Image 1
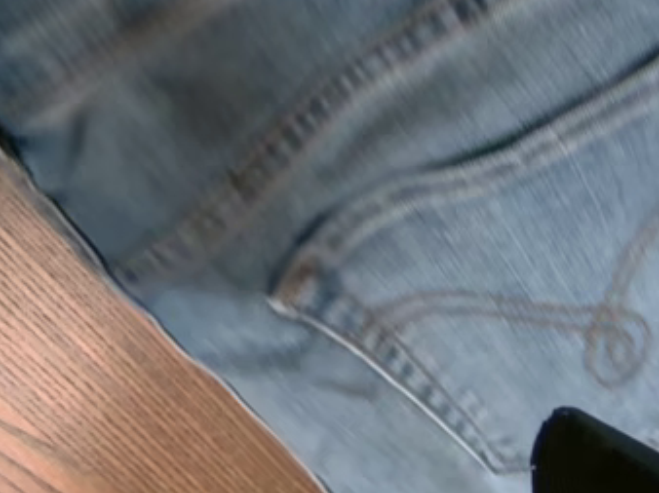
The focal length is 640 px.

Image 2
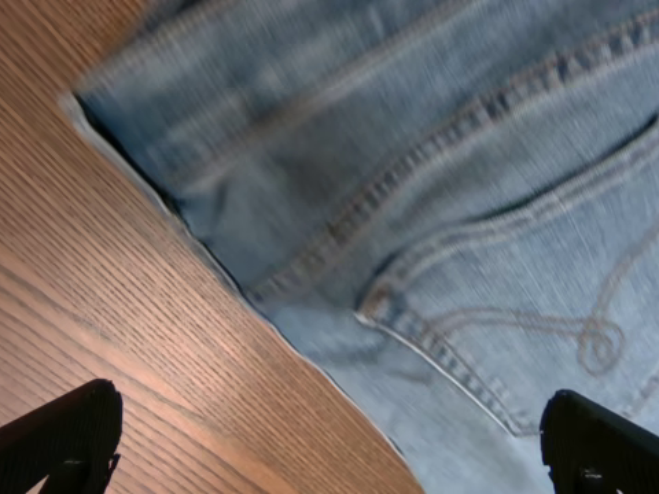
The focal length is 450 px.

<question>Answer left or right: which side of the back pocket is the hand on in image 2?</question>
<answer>Left.</answer>
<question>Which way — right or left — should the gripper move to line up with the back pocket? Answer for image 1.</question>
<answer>Right.</answer>
